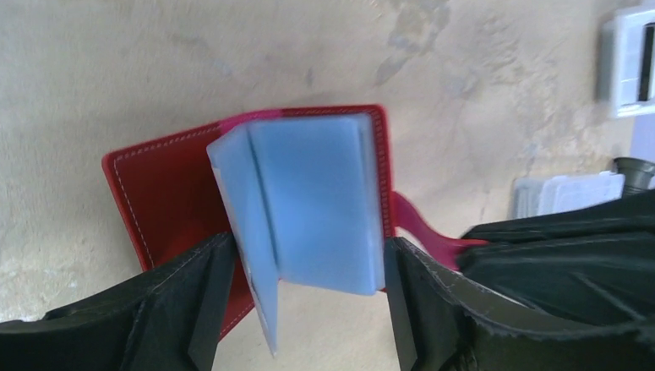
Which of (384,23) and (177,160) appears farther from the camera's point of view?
(384,23)

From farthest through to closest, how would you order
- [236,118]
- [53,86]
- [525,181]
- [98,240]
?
1. [525,181]
2. [236,118]
3. [98,240]
4. [53,86]

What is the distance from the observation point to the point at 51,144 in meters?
0.148

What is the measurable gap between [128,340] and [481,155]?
33.1 centimetres

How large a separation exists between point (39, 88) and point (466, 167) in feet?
0.996

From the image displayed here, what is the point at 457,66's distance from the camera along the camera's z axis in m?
0.293

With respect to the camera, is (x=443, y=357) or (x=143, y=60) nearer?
(x=443, y=357)

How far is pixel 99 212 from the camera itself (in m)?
0.163

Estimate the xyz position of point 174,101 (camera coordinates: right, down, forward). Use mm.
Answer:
(-73, -40, 173)

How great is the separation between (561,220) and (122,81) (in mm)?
187

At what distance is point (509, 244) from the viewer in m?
0.134

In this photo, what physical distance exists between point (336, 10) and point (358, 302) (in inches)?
8.05

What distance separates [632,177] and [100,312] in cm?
68.2

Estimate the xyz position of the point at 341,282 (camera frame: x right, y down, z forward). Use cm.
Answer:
(0.7, 5.0, 18.8)

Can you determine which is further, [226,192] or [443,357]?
[226,192]

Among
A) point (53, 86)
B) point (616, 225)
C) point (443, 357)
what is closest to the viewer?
point (443, 357)

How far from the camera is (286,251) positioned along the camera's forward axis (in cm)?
19.0

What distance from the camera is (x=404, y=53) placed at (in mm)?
255

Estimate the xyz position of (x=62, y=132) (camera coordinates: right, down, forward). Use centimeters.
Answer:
(-11.0, -2.2, 14.9)

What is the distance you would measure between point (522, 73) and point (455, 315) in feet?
1.168

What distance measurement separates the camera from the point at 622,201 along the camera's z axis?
0.127 m

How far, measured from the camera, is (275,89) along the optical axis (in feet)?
0.663

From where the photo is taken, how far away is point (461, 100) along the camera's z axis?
30.4cm
